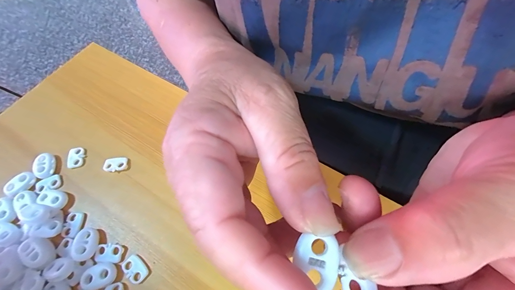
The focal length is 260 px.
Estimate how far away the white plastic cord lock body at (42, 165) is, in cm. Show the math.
Edge pixels: (44, 153), (44, 178)
Physical size ≈ 2.1 cm
Size in the image = 178 - 153 = 25 px
Depth = focal length × physical size / size in the image = 260 × 2.1 / 25 = 21.8 cm
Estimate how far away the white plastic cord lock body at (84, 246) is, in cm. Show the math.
Edge pixels: (85, 227), (85, 260)
Physical size ≈ 2.3 cm
Size in the image = 260 - 227 = 33 px
Depth = focal length × physical size / size in the image = 260 × 2.3 / 33 = 18.1 cm
